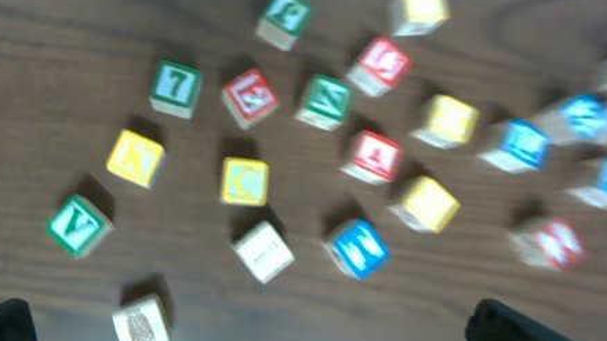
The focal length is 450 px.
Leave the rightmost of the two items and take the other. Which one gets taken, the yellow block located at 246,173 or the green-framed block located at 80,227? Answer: the green-framed block
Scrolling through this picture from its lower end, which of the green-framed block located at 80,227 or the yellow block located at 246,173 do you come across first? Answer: the green-framed block
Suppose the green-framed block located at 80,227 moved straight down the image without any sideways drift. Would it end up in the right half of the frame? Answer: no
